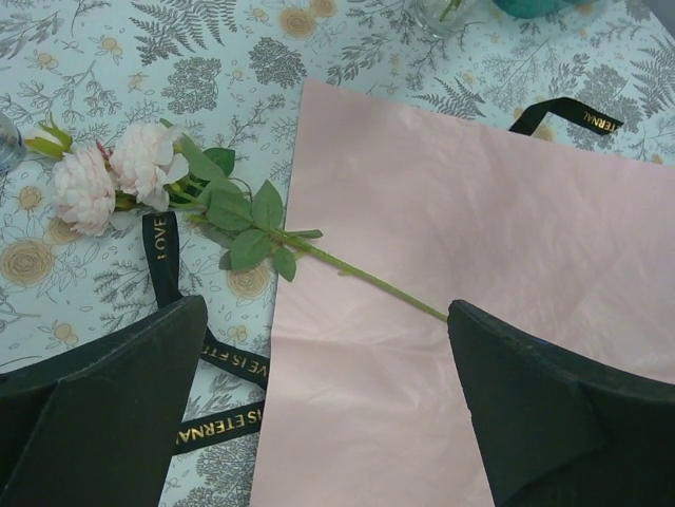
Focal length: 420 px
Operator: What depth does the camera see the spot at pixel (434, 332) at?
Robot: It's roughly 0.421 metres from the lens.
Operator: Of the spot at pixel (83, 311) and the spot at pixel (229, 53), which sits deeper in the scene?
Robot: The spot at pixel (229, 53), it's more distant.
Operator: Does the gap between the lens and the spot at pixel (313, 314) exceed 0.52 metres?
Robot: no
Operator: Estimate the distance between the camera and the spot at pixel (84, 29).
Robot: About 0.392 metres.
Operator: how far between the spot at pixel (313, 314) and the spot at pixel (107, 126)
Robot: 0.259 metres or so.
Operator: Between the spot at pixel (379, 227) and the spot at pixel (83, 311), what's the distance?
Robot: Close to 0.282 metres.
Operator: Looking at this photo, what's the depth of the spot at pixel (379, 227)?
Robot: That's 0.429 metres.
